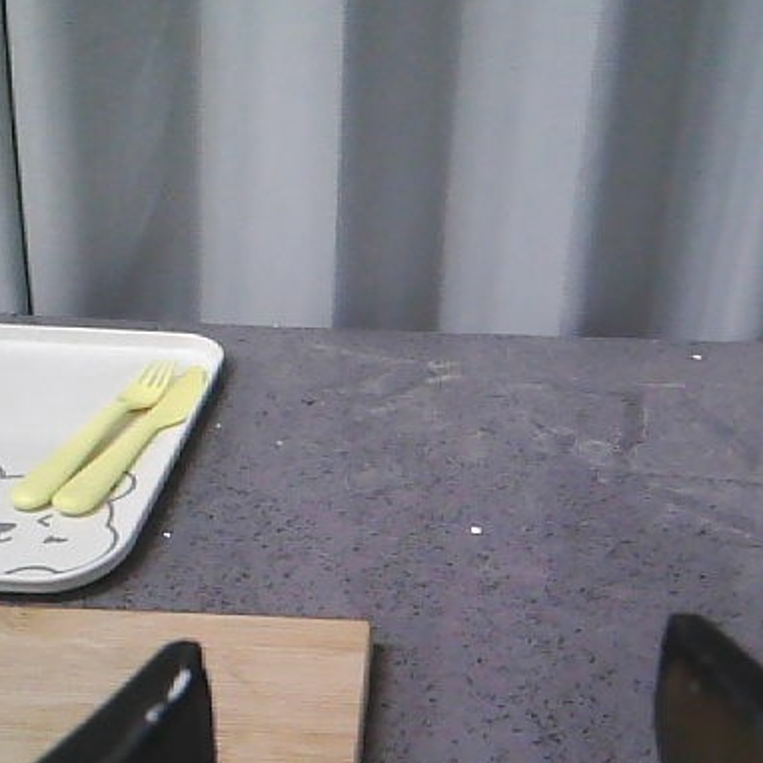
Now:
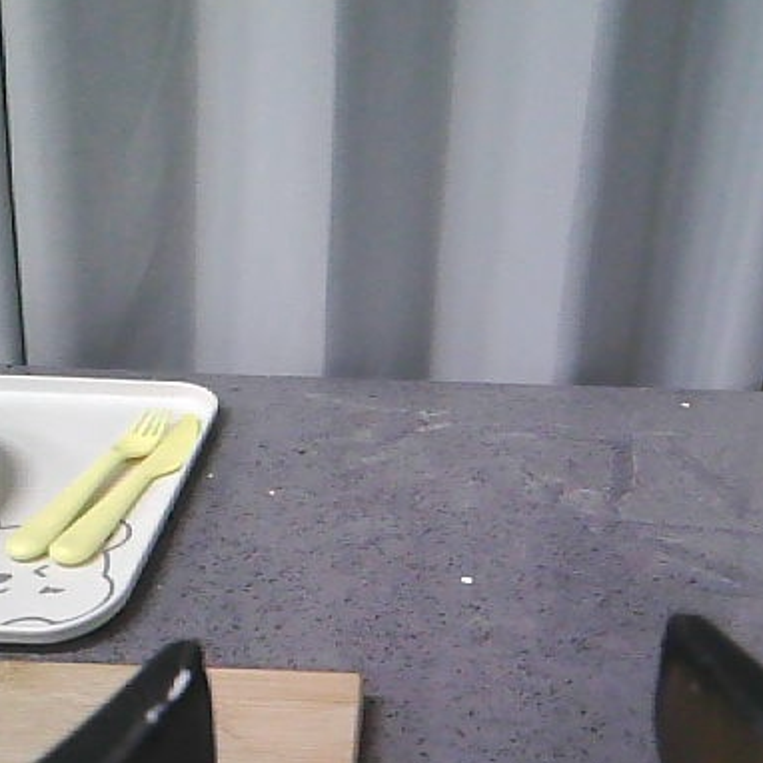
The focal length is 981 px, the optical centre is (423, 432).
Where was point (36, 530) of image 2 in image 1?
[40, 480]
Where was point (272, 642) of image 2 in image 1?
[280, 590]
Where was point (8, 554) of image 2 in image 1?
[12, 503]
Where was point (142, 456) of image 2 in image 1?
[147, 407]
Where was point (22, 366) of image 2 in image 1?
[28, 315]
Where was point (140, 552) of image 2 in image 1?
[144, 503]
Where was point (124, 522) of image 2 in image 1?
[128, 473]
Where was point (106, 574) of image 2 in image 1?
[110, 524]
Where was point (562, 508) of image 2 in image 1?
[572, 459]
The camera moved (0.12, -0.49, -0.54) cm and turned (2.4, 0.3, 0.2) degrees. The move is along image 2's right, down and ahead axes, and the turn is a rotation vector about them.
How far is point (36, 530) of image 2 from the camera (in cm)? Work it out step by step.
Match in image 1: (40, 480)
Lens distortion: small
Without the rotation = (40, 480) rotated by (-2.4, -0.3, -0.2) degrees = (33, 523)
Shift in y = 523 − 530 = -7 px, too small to triangulate
Depth ≈ 51.4 cm
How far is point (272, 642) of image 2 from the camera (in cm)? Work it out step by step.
Match in image 1: (280, 590)
Lens distortion: small
Without the rotation = (280, 590) rotated by (-2.4, -0.3, -0.2) degrees = (274, 633)
Shift in y = 633 − 642 = -9 px, too small to triangulate
Depth ≈ 45.6 cm
